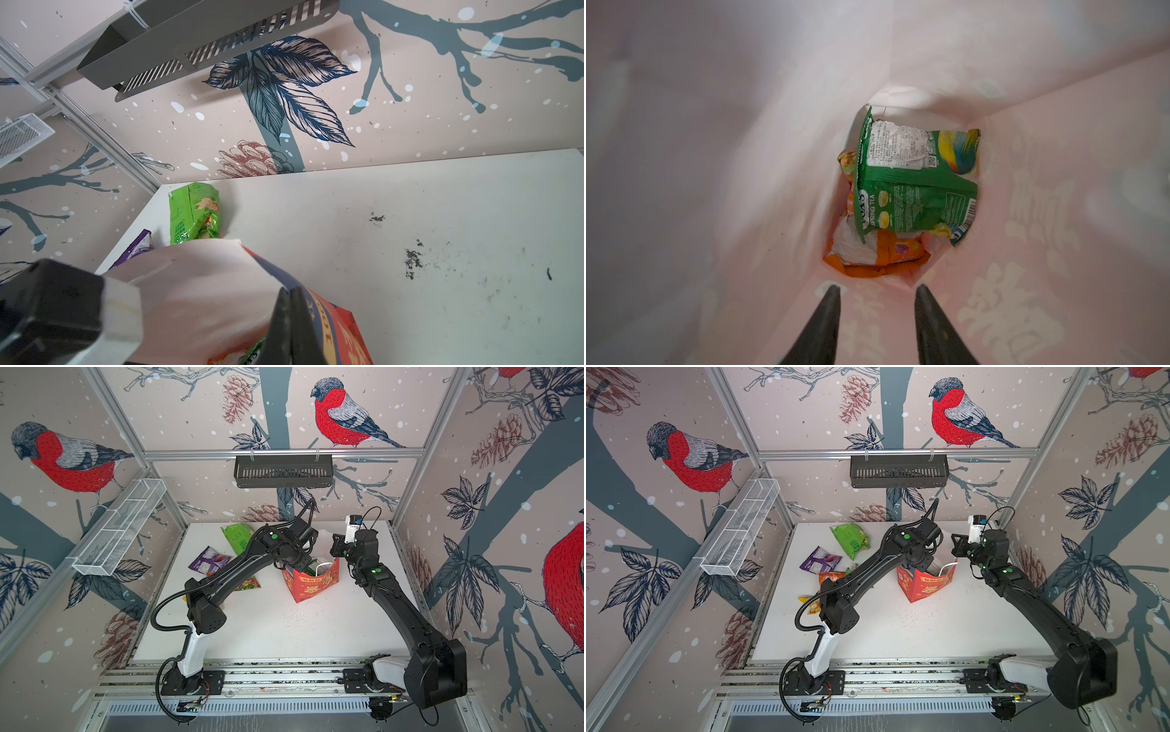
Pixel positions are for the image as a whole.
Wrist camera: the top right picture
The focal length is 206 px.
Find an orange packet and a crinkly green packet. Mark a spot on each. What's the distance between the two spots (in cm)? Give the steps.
Orange packet: pixel (886, 255), depth ~ 23.6 cm
Crinkly green packet: pixel (918, 196), depth ~ 21.6 cm
Gap across the image ~ 7.4 cm
Depth gap = 23.6 - 21.6 = 2.0 cm
Straight-line distance = sqrt(gap across the image**2 + depth gap**2) = sqrt(7.4**2 + 2.0**2) = 7.7 cm
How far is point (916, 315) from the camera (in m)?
0.10
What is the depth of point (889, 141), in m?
0.22
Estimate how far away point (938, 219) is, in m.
0.22
